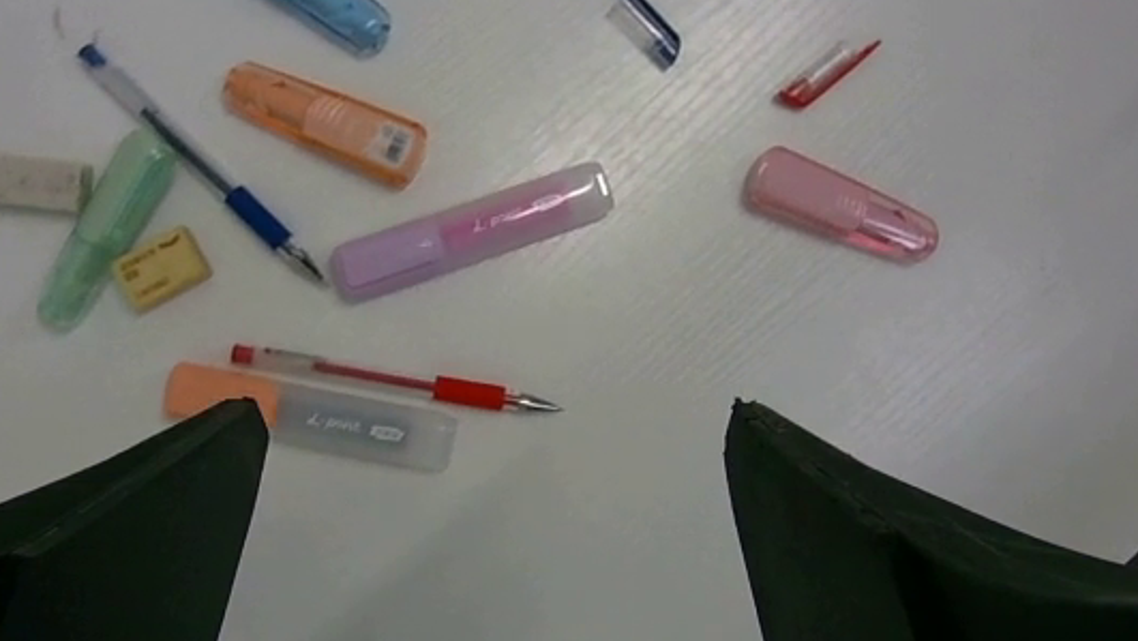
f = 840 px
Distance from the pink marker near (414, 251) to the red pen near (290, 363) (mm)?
69 millimeters.
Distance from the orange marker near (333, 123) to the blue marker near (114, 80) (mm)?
92 millimeters.
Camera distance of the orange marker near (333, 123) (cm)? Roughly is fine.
34 centimeters.
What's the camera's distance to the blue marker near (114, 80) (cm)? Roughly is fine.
34 centimeters.
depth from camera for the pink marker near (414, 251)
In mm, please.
337 millimeters.
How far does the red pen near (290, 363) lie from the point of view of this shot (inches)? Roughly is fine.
14 inches.
